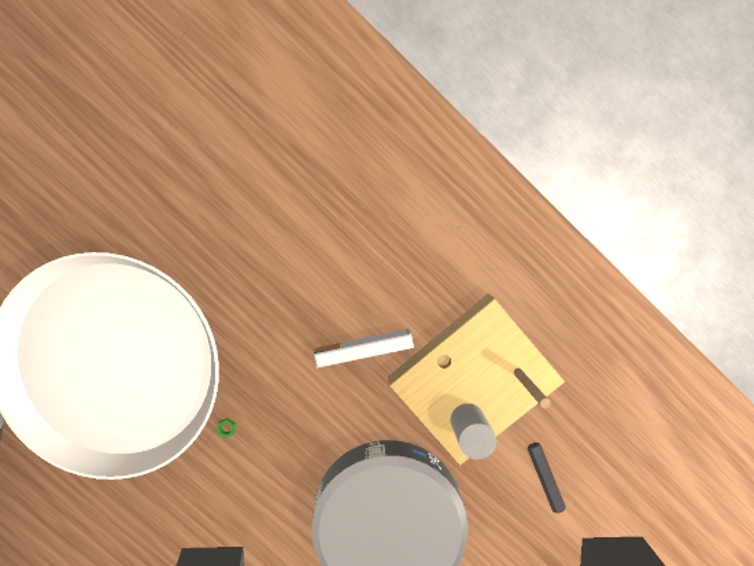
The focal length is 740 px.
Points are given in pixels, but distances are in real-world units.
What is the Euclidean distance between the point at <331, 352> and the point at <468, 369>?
0.07 metres.
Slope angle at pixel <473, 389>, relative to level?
0 degrees.
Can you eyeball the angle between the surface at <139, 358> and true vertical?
90 degrees.
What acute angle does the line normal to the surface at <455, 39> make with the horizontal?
90 degrees.
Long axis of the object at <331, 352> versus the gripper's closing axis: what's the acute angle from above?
11 degrees.
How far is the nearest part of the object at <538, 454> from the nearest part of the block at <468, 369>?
0.02 metres.
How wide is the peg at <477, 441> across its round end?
0.02 metres.
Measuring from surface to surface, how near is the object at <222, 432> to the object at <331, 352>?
0.06 metres.
